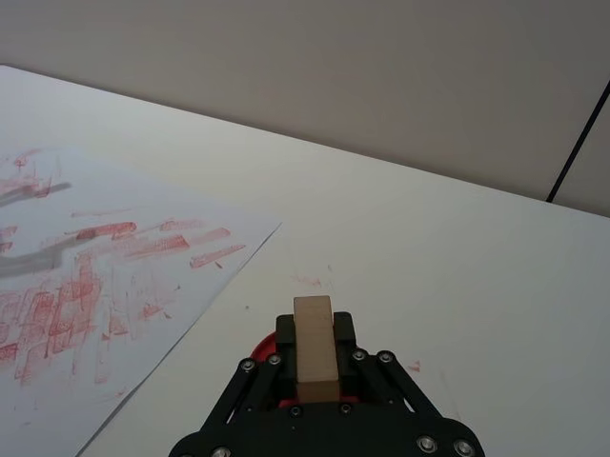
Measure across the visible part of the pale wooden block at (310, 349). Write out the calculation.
Actual span ≈ 1.6 cm
Opposite edges: (295, 350), (335, 348)
Span in the image = √((335 − 295)² + (350 − 348)²) = 40 px
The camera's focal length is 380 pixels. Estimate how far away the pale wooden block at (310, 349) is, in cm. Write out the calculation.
Distance = focal length × actual span ÷ span in the image = 380 × 1.6 ÷ 40 = 15.2 cm
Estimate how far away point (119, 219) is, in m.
0.30
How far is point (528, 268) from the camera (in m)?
0.28
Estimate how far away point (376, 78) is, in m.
0.37
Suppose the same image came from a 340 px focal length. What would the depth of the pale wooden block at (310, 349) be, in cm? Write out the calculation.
Distance = focal length × actual span ÷ span in the image = 340 × 1.6 ÷ 40 = 13.6 cm
